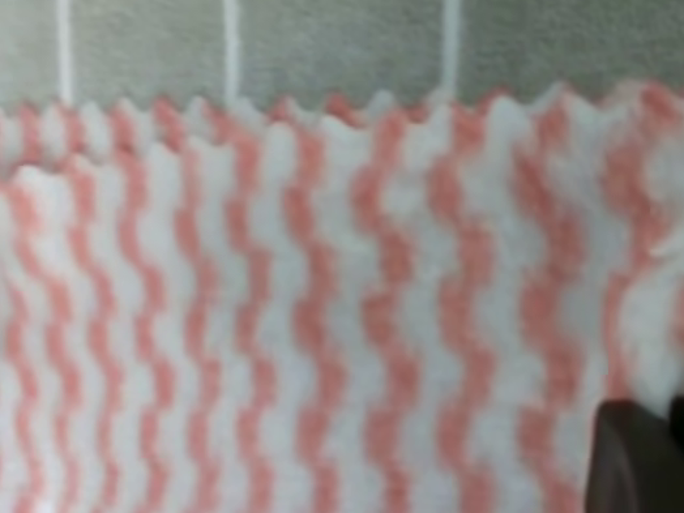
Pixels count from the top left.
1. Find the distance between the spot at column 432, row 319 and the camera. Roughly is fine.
The camera sees the spot at column 432, row 319 at a depth of 14 cm.
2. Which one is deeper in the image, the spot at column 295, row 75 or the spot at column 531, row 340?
Of the spot at column 531, row 340 and the spot at column 295, row 75, the more distant from the viewpoint is the spot at column 295, row 75.
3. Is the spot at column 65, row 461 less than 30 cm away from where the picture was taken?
yes
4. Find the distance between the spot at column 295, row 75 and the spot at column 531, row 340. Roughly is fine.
The spot at column 531, row 340 lies at a distance from the spot at column 295, row 75 of about 7 cm.
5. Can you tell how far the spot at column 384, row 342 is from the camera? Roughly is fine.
The z-distance from the camera to the spot at column 384, row 342 is 14 cm.
